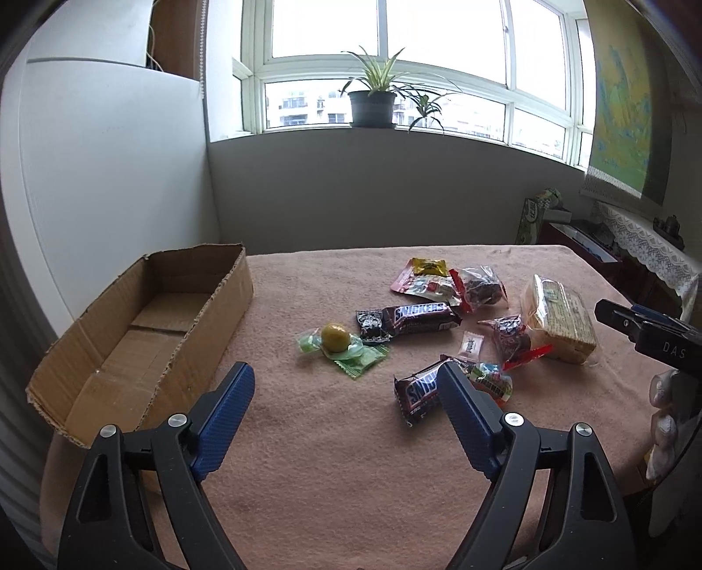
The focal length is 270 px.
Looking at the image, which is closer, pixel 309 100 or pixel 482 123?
pixel 309 100

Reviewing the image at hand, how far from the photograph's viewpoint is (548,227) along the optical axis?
75.1cm

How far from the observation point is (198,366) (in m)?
0.177

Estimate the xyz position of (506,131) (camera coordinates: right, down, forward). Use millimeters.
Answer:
(1072, -1071, 1342)

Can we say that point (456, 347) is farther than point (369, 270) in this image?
No

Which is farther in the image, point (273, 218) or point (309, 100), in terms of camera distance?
point (309, 100)

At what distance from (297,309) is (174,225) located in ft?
1.369

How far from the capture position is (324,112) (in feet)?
4.158

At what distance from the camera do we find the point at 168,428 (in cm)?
6.2

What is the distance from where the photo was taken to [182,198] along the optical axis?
523 mm

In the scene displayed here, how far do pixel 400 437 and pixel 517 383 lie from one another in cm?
12.0

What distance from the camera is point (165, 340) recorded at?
0.239 meters

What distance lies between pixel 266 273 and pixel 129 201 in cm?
28.5

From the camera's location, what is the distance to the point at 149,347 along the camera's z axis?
0.229m

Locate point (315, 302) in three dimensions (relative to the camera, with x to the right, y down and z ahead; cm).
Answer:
(-3.5, 1.2, 30.3)

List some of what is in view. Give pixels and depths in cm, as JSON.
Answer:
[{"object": "potted plant", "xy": [373, 102], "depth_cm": 63.3}, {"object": "yellow candy ball", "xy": [335, 336], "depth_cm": 23.9}, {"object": "pink tablecloth", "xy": [333, 460], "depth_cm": 15.4}, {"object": "empty cardboard box", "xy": [145, 333], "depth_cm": 24.7}, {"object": "yellow-topped packet", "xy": [428, 268], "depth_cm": 34.3}]

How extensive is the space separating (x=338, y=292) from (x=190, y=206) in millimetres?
502

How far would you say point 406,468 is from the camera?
0.147 meters
